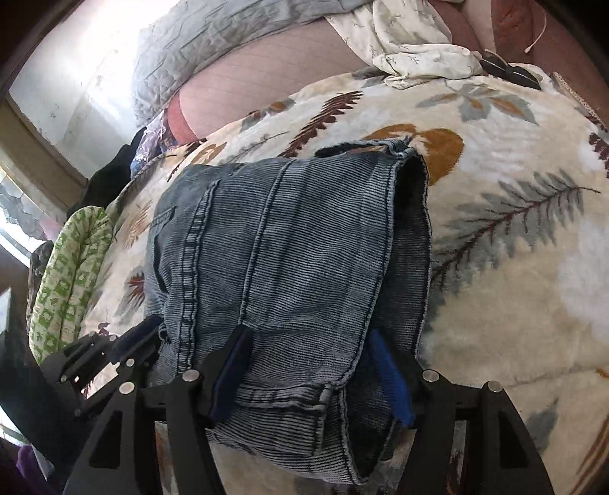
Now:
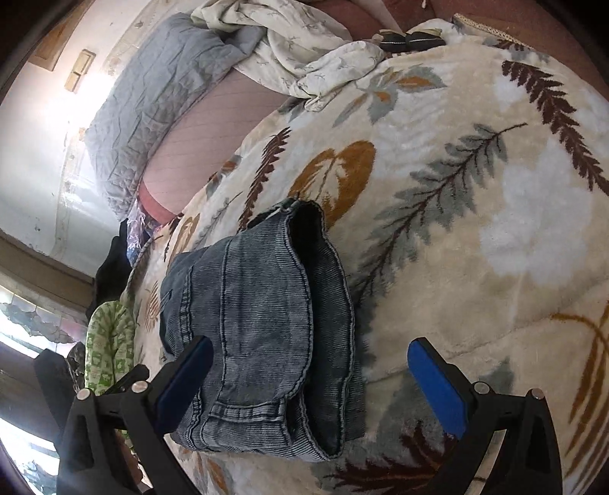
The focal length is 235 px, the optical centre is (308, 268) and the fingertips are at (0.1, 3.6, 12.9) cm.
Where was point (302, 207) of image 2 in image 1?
[412, 158]
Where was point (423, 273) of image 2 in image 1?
[501, 285]
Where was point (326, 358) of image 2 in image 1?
[378, 354]
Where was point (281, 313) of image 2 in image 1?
[340, 283]
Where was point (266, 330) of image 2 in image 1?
[313, 300]
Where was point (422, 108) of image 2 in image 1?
[514, 131]
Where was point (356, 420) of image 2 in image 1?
[397, 436]
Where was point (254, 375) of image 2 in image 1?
[281, 352]
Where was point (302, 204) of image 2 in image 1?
[414, 154]
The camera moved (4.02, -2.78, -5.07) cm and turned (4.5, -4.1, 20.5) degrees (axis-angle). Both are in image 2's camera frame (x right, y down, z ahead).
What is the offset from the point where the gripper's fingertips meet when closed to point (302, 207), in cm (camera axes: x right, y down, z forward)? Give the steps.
In image 1: (412, 158)
Lens distortion: too large to triangulate
Depth ~ 15.5 cm
Right of the camera = (x - centre x) * depth / focal length = (302 - 308) * 15.5 / 235 = -0.4 cm
Down from the camera = (y - centre y) * depth / focal length = (207 - 268) * 15.5 / 235 = -4.0 cm
From the fingertips = (right, down, depth) - fingertips = (-0.4, -4.0, 15.5) - (0.1, 3.6, 12.9) = (-0.5, -7.6, 2.6) cm
Is that point where the fingertips would close? no
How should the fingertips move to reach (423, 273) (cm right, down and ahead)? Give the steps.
In image 1: (501, 285)
Lens distortion: too large to triangulate
Depth ~ 14.4 cm
Right of the camera ~ 7.7 cm
Down from the camera ~ 0.4 cm
From the fingertips = (right, down, depth) - fingertips = (7.7, 0.4, 14.4) - (0.1, 3.6, 12.9) = (7.6, -3.2, 1.5) cm
Is that point where the fingertips would close? no
